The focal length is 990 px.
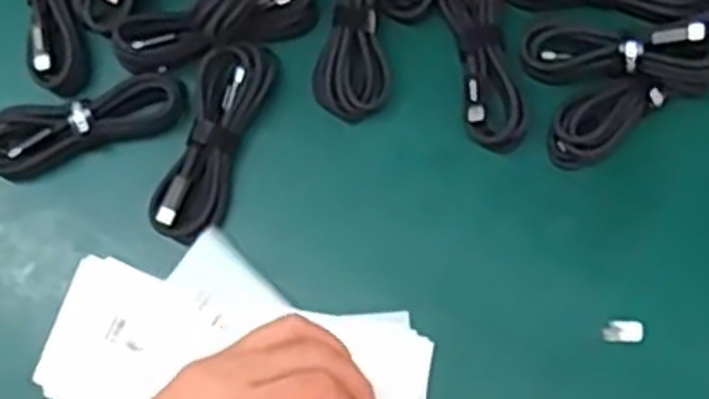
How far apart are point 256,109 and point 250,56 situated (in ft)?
0.095

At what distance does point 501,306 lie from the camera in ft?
1.702

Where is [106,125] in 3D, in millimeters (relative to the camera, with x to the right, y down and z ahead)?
(-133, -39, 539)

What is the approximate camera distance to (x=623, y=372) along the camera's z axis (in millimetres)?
510

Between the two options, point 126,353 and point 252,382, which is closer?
point 252,382

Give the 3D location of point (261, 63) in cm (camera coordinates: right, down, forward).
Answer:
(-5.0, -7.3, 54.0)

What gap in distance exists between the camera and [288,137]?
55.9 centimetres

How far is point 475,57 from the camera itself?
541mm

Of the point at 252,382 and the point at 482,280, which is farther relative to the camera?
the point at 482,280

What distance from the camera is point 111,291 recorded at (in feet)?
1.713

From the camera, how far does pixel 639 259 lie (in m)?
0.525

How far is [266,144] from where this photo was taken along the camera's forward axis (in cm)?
55.9

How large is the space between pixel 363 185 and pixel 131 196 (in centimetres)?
12.7

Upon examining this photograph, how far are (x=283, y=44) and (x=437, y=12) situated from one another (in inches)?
3.43

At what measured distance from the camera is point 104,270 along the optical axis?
52.5 cm

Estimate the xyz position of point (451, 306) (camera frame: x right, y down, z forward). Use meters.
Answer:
(0.051, 0.057, 0.518)

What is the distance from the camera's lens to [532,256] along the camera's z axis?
0.524 m

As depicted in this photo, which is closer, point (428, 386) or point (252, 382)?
point (252, 382)

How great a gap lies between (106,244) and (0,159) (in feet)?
0.235

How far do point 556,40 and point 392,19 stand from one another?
0.300ft

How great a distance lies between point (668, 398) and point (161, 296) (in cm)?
27.0
